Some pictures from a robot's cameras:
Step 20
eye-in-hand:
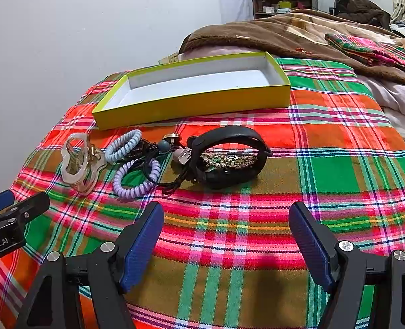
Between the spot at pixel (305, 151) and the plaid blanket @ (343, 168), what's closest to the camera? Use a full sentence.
Measured from the camera, the closer of the spot at pixel (305, 151) and the plaid blanket @ (343, 168) is the plaid blanket @ (343, 168).

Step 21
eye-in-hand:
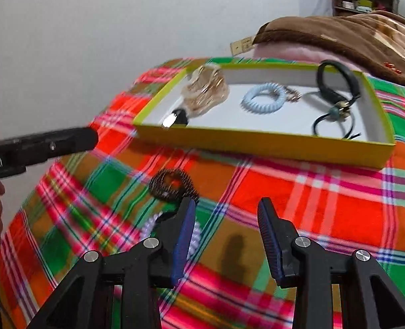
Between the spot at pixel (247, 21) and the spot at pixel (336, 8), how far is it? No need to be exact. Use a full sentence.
The vector from the spot at pixel (336, 8) to the spot at pixel (247, 21) has a length of 137 cm.

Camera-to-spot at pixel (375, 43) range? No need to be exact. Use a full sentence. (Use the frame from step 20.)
The range from the camera to the spot at pixel (375, 43) is 52 cm.

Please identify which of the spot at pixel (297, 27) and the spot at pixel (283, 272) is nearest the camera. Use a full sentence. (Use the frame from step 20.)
Comparing the spot at pixel (297, 27) and the spot at pixel (283, 272), the smaller distance from the camera belongs to the spot at pixel (283, 272).

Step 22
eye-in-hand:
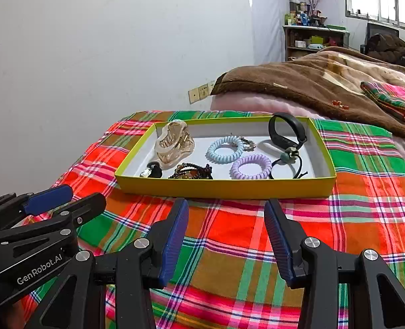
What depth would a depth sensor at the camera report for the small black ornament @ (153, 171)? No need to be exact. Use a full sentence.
The image puts the small black ornament @ (153, 171) at a depth of 28 cm.

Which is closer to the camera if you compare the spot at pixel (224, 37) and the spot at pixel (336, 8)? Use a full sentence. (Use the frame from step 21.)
In the depth comparison of the spot at pixel (224, 37) and the spot at pixel (336, 8), the closer one is the spot at pixel (224, 37).

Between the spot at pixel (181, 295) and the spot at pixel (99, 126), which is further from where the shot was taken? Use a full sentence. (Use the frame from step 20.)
In terms of distance to the camera, between the spot at pixel (99, 126) and the spot at pixel (181, 295) the larger belongs to the spot at pixel (99, 126).

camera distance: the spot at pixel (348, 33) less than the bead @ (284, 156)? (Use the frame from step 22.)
No

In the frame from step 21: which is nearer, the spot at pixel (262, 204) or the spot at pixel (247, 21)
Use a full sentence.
Between the spot at pixel (262, 204) and the spot at pixel (247, 21), the lens is nearest to the spot at pixel (262, 204).

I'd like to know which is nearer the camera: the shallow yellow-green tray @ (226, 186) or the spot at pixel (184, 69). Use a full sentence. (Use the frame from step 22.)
Measured from the camera, the closer of the shallow yellow-green tray @ (226, 186) and the spot at pixel (184, 69) is the shallow yellow-green tray @ (226, 186).

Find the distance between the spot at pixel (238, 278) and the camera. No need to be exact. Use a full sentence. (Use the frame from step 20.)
The spot at pixel (238, 278) appears at a camera distance of 12 cm.

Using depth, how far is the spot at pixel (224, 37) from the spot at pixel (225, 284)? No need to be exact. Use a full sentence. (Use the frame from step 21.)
The straight-line distance between the spot at pixel (224, 37) and the spot at pixel (225, 284) is 123 cm.

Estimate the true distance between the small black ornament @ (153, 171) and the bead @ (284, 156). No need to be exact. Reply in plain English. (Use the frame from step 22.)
Straight-line distance, the small black ornament @ (153, 171) to the bead @ (284, 156): 18 cm.

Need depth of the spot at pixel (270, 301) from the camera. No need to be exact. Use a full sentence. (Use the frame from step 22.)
The image puts the spot at pixel (270, 301) at a depth of 14 cm.

